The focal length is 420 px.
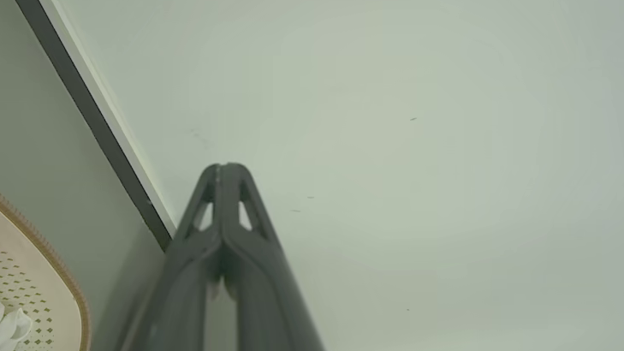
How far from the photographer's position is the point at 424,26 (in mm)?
623

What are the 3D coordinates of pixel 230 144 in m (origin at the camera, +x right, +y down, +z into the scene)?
(-0.142, -0.056, 0.723)

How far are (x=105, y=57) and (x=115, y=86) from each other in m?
0.051

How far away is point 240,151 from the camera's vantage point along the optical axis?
0.729 m

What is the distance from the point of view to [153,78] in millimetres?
646

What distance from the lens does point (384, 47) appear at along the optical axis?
2.091 feet

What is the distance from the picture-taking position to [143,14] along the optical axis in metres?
0.586

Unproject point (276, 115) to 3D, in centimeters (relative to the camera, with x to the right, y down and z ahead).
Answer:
(-5.8, -10.1, 69.3)

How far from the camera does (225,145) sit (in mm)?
725

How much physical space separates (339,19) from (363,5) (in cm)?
3.6

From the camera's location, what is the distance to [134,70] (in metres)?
0.635

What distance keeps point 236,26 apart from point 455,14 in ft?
1.001

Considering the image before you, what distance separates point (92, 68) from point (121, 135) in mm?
133

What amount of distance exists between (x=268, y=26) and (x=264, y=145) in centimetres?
20.3

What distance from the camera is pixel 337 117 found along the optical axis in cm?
69.8

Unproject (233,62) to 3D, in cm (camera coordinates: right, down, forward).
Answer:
(-12.2, -17.9, 64.0)

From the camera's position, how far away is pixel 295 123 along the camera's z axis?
703 mm

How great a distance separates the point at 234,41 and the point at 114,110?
0.247 m
